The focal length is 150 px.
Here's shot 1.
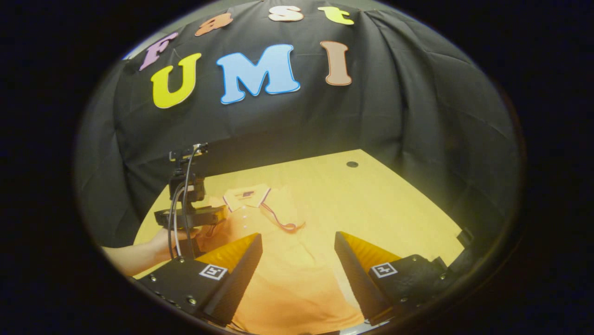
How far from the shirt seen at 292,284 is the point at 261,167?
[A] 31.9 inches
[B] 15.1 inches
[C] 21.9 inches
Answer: C
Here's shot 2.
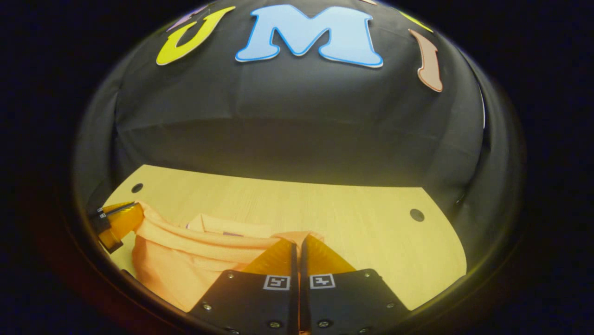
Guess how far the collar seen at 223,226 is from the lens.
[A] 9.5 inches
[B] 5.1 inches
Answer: A
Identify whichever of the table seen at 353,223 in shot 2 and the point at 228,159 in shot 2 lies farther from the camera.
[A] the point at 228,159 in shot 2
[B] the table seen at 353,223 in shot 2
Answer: A
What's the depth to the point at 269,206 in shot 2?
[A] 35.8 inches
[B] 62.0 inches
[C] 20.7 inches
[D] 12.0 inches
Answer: D
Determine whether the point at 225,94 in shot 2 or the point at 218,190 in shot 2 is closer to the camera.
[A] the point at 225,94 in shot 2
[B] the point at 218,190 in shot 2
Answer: A
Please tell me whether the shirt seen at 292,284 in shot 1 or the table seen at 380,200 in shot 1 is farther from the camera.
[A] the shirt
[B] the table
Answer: B
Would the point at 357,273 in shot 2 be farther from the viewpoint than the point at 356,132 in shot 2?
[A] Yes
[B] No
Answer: B
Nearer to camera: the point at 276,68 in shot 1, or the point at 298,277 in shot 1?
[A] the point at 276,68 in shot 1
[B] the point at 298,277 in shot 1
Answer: B
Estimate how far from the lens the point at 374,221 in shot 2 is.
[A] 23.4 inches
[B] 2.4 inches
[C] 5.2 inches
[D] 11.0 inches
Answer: D
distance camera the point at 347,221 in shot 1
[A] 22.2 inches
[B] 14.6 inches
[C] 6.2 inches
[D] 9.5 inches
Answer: B
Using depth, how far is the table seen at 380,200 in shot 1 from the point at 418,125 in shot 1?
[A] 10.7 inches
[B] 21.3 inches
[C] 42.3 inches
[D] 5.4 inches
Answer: B
